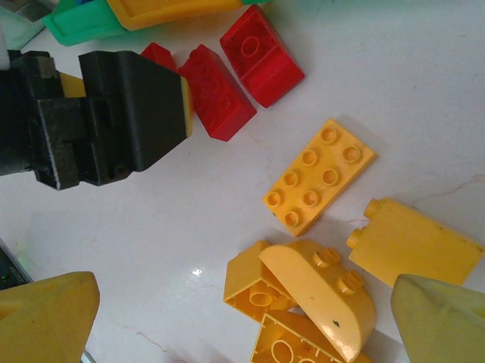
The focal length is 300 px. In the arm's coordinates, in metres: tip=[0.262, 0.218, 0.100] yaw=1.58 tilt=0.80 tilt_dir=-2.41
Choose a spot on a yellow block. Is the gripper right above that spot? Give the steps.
Yellow block: pixel (330, 294)
Spot straight below the gripper: (314, 261)
Offset right in the picture ≈ 0.009 m
Offset up in the picture ≈ -0.014 m
Picture right, in the arm's axes = (cos(yaw), sin(yaw)) = (cos(1.58), sin(1.58)) = (-0.009, 1.000)
Picture up, in the arm's axes = (-sin(yaw), cos(yaw)) = (-1.000, -0.009)
Move = offset right × picture right + offset up × picture up = 0.009 × (-0.009, 1.000) + (-0.014) × (-1.000, -0.009) = (0.014, 0.009) m
Target = tip + move = (0.262, 0.218) + (0.014, 0.009) = (0.276, 0.227) m
Distance to move = √(0.014² + 0.009²) = 0.017 m
Lined up (within 0.02 m)? 0.017 < 0.02, so yes
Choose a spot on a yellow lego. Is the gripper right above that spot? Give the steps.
Yellow lego: pixel (334, 158)
Spot straight below the gripper: (314, 261)
Offset right in the picture ≈ 0.005 m
Offset up in the picture ≈ 0.052 m
Picture right, in the arm's axes = (cos(yaw), sin(yaw)) = (cos(1.58), sin(1.58)) = (-0.009, 1.000)
Picture up, in the arm's axes = (-sin(yaw), cos(yaw)) = (-1.000, -0.009)
Move = offset right × picture right + offset up × picture up = 0.005 × (-0.009, 1.000) + 0.052 × (-1.000, -0.009) = (-0.052, 0.005) m
Target = tip + move = (0.262, 0.218) + (-0.052, 0.005) = (0.210, 0.223) m
Distance to move = √((-0.052)² + 0.005²) = 0.052 m
Lined up (within 0.02 m)? 0.052 ≥ 0.02, so no
